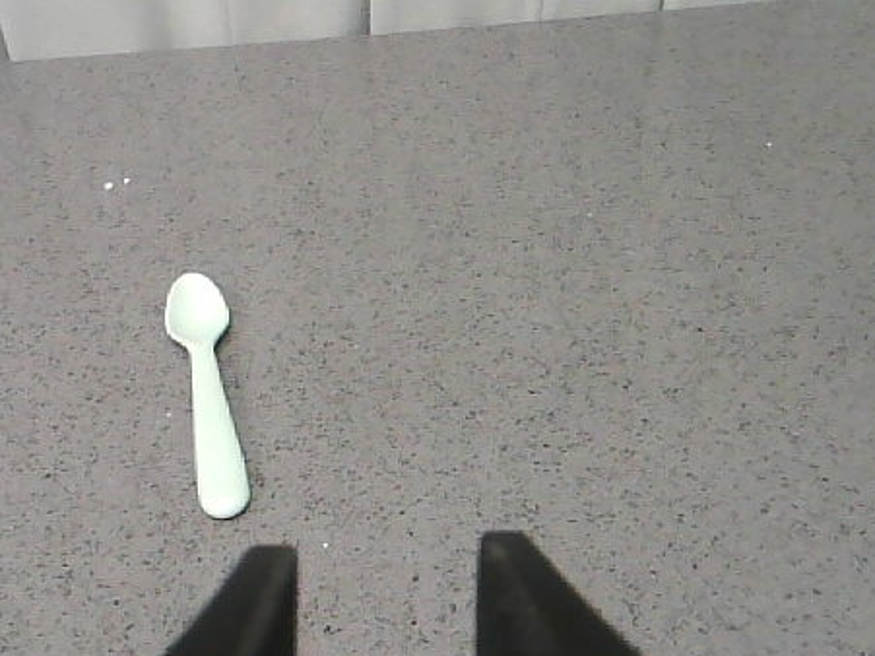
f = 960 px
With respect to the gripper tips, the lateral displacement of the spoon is 9 cm to the left.
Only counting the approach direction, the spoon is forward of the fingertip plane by 37 cm.
